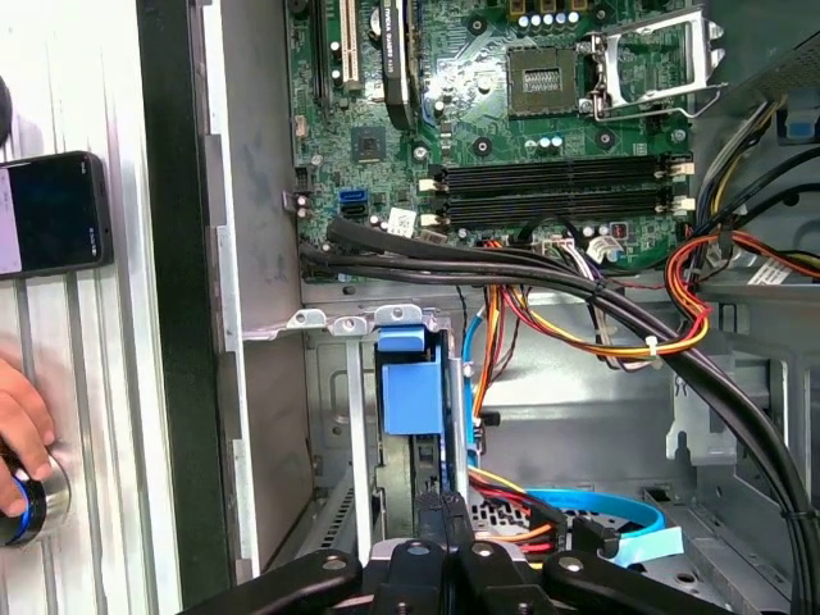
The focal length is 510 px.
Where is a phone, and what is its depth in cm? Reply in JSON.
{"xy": [55, 221], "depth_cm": 34.6}
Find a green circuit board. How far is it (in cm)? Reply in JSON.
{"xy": [463, 63], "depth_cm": 31.5}
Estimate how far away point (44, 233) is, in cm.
34.8
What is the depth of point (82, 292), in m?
0.36
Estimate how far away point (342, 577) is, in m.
0.10
